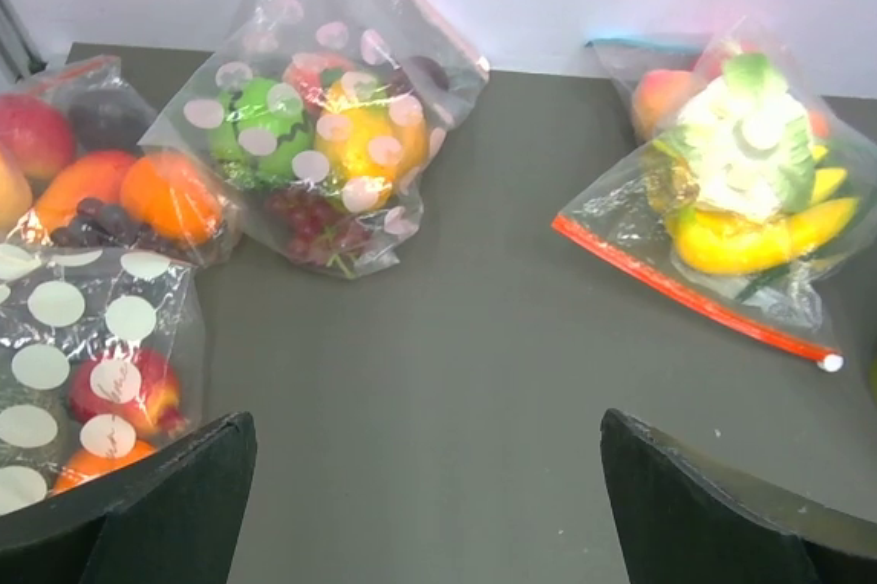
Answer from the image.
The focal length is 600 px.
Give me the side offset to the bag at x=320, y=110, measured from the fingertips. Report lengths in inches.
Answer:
Measured left/right from the fingertips, the bag at x=320, y=110 sits 3 in to the left.
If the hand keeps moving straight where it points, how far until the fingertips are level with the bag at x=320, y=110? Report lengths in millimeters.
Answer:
The along-axis distance from the fingertips to the bag at x=320, y=110 works out to 332 mm.
